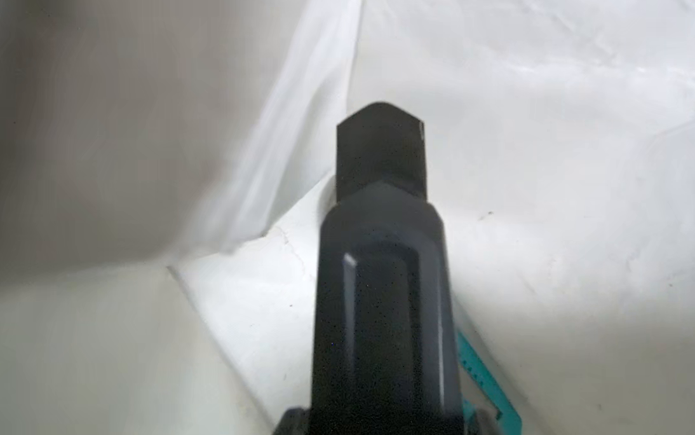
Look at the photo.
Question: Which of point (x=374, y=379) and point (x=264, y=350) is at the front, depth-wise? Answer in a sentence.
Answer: In this photo, of point (x=374, y=379) and point (x=264, y=350), the one closer to the camera is point (x=374, y=379).

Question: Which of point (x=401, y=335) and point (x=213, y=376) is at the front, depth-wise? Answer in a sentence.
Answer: In this photo, of point (x=401, y=335) and point (x=213, y=376), the one closer to the camera is point (x=401, y=335).

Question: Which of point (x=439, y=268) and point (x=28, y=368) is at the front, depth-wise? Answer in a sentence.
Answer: In this photo, of point (x=439, y=268) and point (x=28, y=368), the one closer to the camera is point (x=439, y=268).

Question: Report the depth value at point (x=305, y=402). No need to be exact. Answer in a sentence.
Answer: From where the picture was taken, point (x=305, y=402) is about 23 centimeters away.

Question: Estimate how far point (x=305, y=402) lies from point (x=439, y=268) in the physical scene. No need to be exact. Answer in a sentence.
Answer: Between point (x=439, y=268) and point (x=305, y=402), the distance is 16 centimeters.

